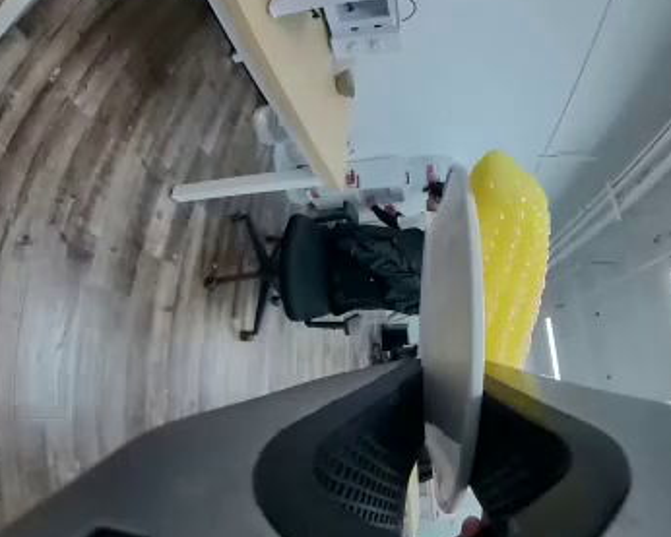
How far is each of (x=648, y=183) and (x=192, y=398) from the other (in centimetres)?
290.5

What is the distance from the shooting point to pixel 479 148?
1.94 metres

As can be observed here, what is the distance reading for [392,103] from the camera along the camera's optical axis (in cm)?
164.9

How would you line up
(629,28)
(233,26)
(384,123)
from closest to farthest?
(233,26) < (629,28) < (384,123)

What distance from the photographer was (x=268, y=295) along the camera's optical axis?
1.72 meters

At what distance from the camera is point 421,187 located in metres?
2.12

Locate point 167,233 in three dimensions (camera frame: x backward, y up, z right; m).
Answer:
(-1.164, 0.119, -0.673)

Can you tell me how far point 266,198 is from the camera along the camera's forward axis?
1790 millimetres

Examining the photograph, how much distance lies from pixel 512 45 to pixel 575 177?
5.796 feet

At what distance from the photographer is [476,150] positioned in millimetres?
1970

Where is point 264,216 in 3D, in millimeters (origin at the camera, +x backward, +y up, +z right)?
(-1786, 304, -429)

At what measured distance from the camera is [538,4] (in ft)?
2.62

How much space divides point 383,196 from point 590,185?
224.4cm

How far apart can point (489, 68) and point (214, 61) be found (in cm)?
148.4

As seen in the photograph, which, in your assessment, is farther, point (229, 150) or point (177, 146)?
point (229, 150)

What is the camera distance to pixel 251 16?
16.66 inches

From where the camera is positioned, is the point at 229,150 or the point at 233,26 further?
the point at 229,150
